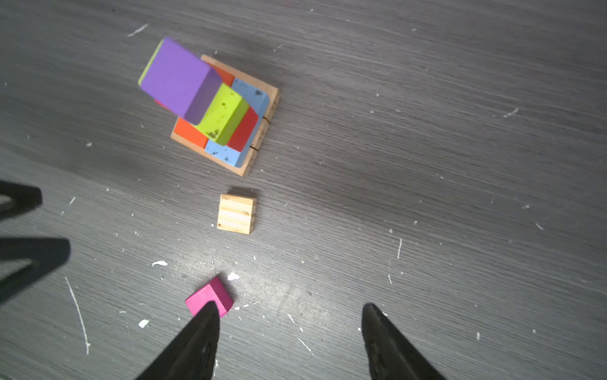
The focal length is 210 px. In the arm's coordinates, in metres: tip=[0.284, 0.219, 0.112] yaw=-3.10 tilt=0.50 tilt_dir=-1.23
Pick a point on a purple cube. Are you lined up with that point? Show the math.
Purple cube: pixel (180, 79)
Going straight down, the gripper lands at: (307, 251)
Gap right in the image ≈ -0.058 m
Gap up in the image ≈ 0.104 m
Image right, in the arm's axes = (cos(yaw), sin(yaw)) = (cos(-3.10), sin(-3.10)) = (-0.999, -0.042)
Image up, in the arm's axes = (-sin(yaw), cos(yaw)) = (0.042, -0.999)
Move = gap right × image right + gap up × image up = -0.058 × (-0.999, -0.042) + 0.104 × (0.042, -0.999) = (0.062, -0.101) m
Goal = tip + move = (0.284, 0.219) + (0.062, -0.101) = (0.346, 0.118) m
Length of the move = √(0.062² + (-0.101)²) = 0.119 m
Lined up (within 0.02 m)? 0.119 ≥ 0.02, so no
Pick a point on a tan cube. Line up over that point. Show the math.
Tan cube: pixel (237, 207)
Going straight down, the gripper lands at: (307, 251)
Gap right in the image ≈ -0.059 m
Gap up in the image ≈ 0.038 m
Image right, in the arm's axes = (cos(yaw), sin(yaw)) = (cos(-3.10), sin(-3.10)) = (-0.999, -0.042)
Image up, in the arm's axes = (-sin(yaw), cos(yaw)) = (0.042, -0.999)
Move = gap right × image right + gap up × image up = -0.059 × (-0.999, -0.042) + 0.038 × (0.042, -0.999) = (0.061, -0.035) m
Goal = tip + move = (0.284, 0.219) + (0.061, -0.035) = (0.345, 0.184) m
Length of the move = √(0.061² + (-0.035)²) = 0.070 m
Already lined up (within 0.02 m)? 0.070 ≥ 0.02, so no
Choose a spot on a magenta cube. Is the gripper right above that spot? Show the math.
Magenta cube: pixel (213, 292)
Going straight down, the gripper lands at: (307, 251)
Gap right in the image ≈ -0.081 m
Gap up in the image ≈ -0.033 m
Image right, in the arm's axes = (cos(yaw), sin(yaw)) = (cos(-3.10), sin(-3.10)) = (-0.999, -0.042)
Image up, in the arm's axes = (-sin(yaw), cos(yaw)) = (0.042, -0.999)
Move = gap right × image right + gap up × image up = -0.081 × (-0.999, -0.042) + (-0.033) × (0.042, -0.999) = (0.080, 0.036) m
Goal = tip + move = (0.284, 0.219) + (0.080, 0.036) = (0.364, 0.255) m
Length of the move = √(0.080² + 0.036²) = 0.088 m
Lined up (within 0.02 m)? 0.088 ≥ 0.02, so no
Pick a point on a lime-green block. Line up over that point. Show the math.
Lime-green block: pixel (228, 107)
Going straight down, the gripper lands at: (307, 251)
Gap right in the image ≈ -0.039 m
Gap up in the image ≈ 0.096 m
Image right, in the arm's axes = (cos(yaw), sin(yaw)) = (cos(-3.10), sin(-3.10)) = (-0.999, -0.042)
Image up, in the arm's axes = (-sin(yaw), cos(yaw)) = (0.042, -0.999)
Move = gap right × image right + gap up × image up = -0.039 × (-0.999, -0.042) + 0.096 × (0.042, -0.999) = (0.043, -0.094) m
Goal = tip + move = (0.284, 0.219) + (0.043, -0.094) = (0.327, 0.125) m
Length of the move = √(0.043² + (-0.094)²) = 0.103 m
Already lined up (within 0.02 m)? 0.103 ≥ 0.02, so no
